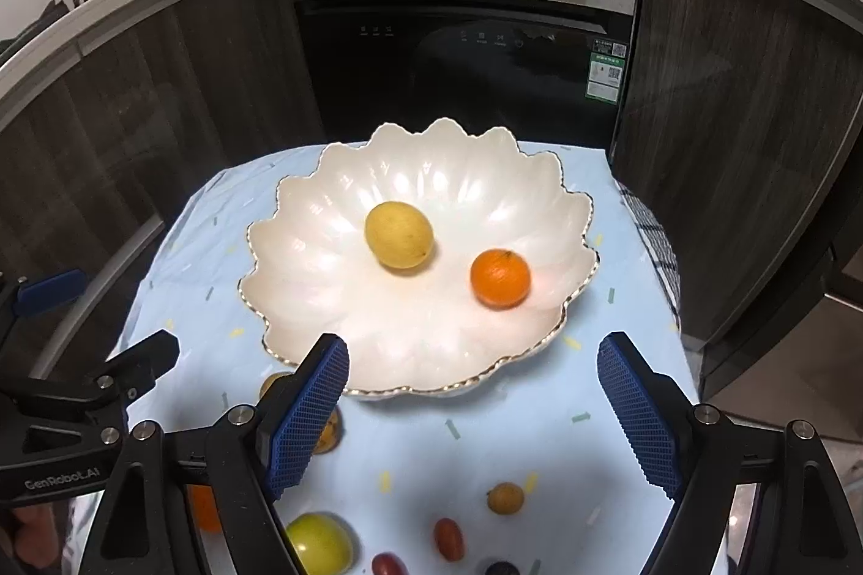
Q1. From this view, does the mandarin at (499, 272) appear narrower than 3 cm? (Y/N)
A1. N

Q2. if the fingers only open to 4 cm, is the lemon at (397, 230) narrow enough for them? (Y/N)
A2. N

